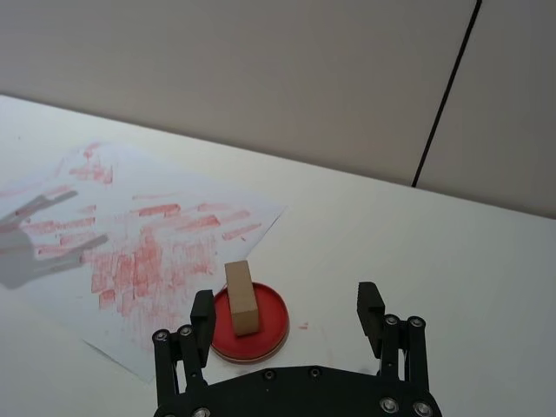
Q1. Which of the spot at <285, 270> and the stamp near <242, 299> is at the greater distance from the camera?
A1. The spot at <285, 270>.

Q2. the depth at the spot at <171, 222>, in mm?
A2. 350 millimeters.

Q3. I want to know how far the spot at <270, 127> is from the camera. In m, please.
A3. 0.423 meters.

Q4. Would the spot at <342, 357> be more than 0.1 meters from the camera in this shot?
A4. Yes.

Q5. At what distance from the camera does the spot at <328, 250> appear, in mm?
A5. 330 millimeters.

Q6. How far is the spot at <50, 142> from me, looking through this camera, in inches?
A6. 17.8 inches.

